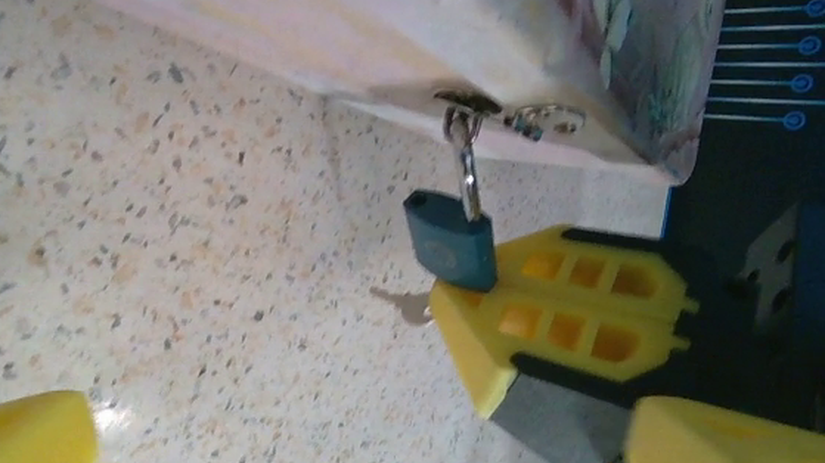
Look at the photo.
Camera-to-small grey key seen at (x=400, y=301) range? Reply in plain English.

232 millimeters, roughly.

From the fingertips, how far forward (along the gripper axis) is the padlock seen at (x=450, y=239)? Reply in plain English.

Approximately 62 millimeters.

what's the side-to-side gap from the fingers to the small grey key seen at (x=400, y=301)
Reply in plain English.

Best guess: 16 millimeters to the right.

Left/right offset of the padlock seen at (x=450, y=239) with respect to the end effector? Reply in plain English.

Estimate: 23 millimeters to the right.

